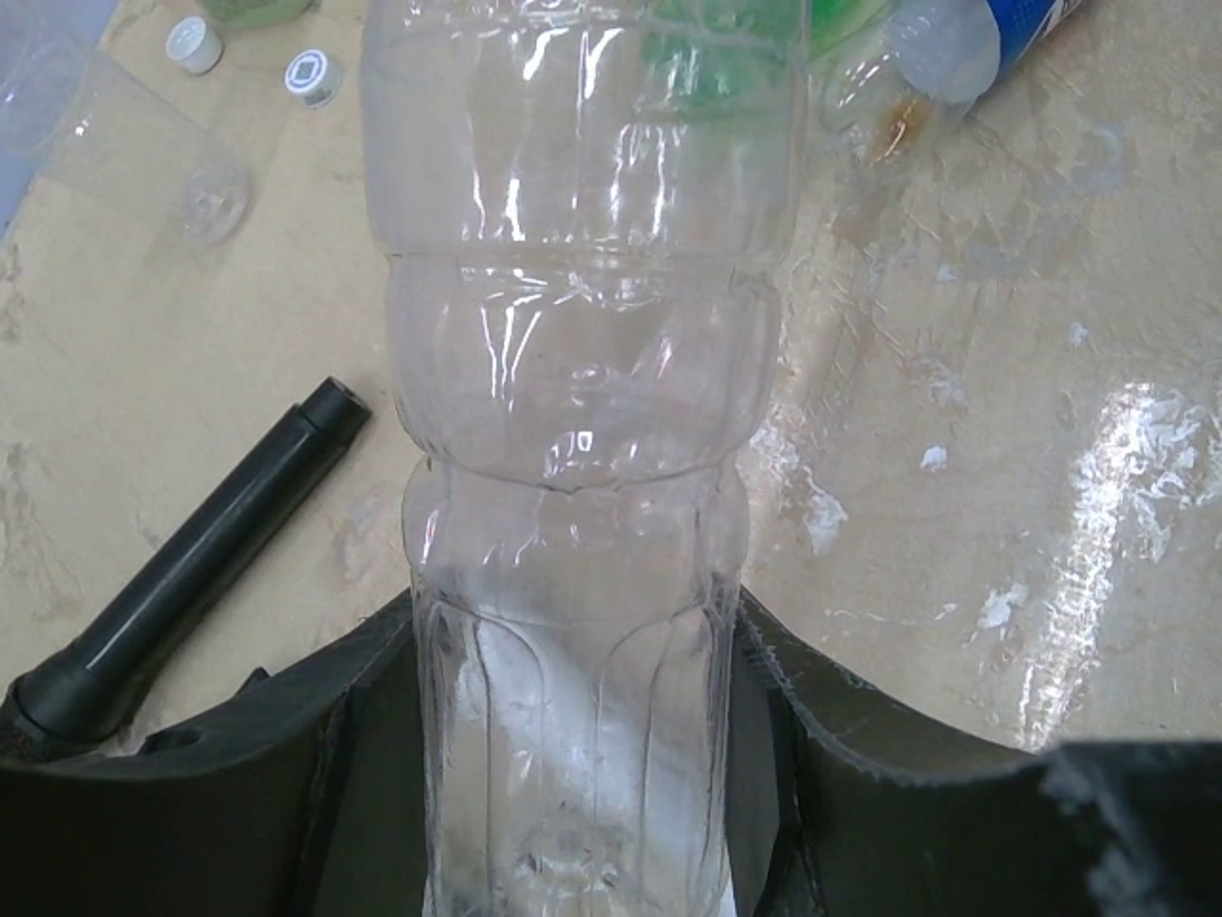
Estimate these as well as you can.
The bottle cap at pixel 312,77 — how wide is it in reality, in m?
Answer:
0.031
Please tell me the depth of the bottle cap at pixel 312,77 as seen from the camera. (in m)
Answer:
0.420
